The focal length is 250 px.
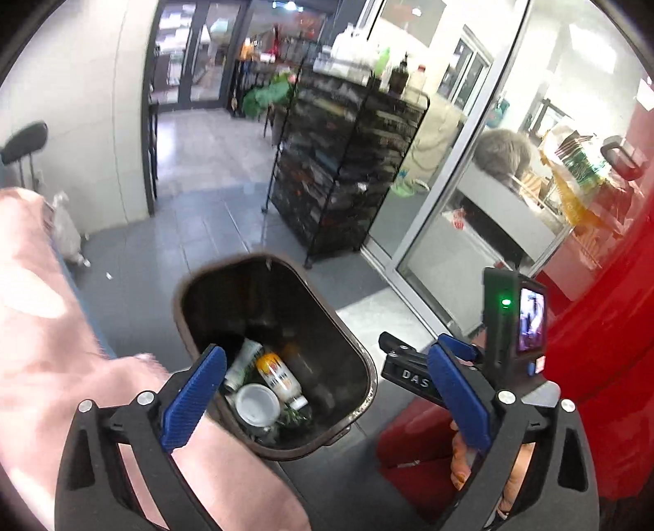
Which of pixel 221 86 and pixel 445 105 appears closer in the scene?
pixel 445 105

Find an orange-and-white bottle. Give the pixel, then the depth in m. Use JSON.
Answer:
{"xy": [281, 376], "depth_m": 0.508}

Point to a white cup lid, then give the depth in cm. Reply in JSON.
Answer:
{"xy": [257, 403], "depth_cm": 45.5}

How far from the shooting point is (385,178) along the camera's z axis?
1.012m

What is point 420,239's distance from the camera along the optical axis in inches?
42.92

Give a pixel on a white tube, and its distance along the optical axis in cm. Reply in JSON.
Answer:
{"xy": [243, 360], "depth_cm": 51.8}

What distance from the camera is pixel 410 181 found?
2.151 meters

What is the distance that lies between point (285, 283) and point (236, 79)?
409.6 cm

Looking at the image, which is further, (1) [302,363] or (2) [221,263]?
(1) [302,363]

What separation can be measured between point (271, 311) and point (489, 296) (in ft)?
1.371

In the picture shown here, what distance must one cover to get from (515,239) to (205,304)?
99.5 cm

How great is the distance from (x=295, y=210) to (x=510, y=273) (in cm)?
110.8

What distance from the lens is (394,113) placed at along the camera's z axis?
2.540 ft

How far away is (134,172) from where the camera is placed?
0.891 meters

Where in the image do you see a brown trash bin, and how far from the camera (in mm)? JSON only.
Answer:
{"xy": [185, 293], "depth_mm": 320}

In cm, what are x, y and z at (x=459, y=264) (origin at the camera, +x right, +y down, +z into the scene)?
(57.6, -0.7, 99.2)

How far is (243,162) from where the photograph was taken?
208.1cm

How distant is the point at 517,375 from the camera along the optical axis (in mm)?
114

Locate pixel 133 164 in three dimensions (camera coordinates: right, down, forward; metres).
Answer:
(-0.911, -0.486, 0.862)

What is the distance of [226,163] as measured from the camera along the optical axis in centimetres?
201.0

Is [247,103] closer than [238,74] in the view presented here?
Yes

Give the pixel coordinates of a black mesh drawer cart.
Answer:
(347,162)
